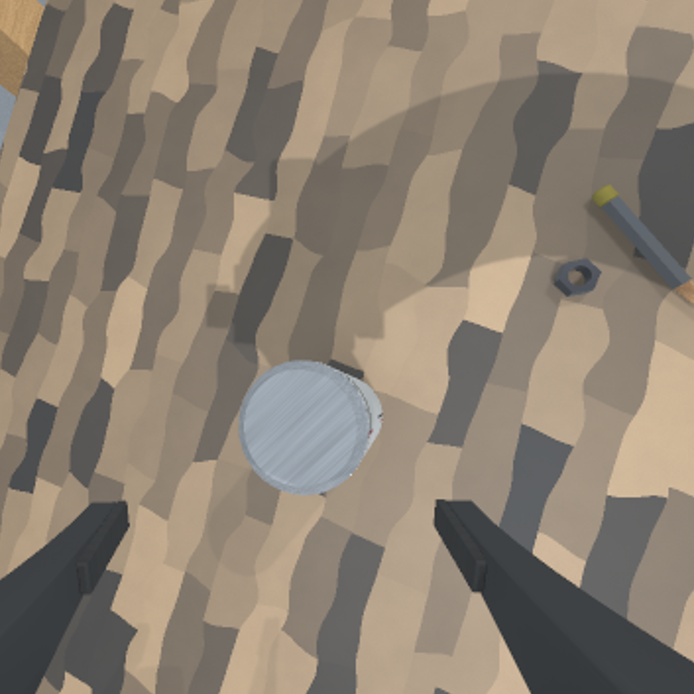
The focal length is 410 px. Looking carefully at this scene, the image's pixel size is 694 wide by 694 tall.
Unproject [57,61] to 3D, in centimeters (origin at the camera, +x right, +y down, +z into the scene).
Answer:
(-27.6, -27.2, 36.1)

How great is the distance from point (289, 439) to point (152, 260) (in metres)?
0.242

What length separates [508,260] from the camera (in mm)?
291

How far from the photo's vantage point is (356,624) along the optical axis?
273 mm

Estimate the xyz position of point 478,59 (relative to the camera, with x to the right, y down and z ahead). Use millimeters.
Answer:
(86, -197, 310)

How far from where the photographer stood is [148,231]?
0.327 meters

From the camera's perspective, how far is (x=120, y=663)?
0.939 ft

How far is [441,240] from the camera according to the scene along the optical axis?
298 mm

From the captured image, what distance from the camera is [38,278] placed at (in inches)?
13.23

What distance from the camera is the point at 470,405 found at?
282 mm

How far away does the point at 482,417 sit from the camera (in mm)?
281
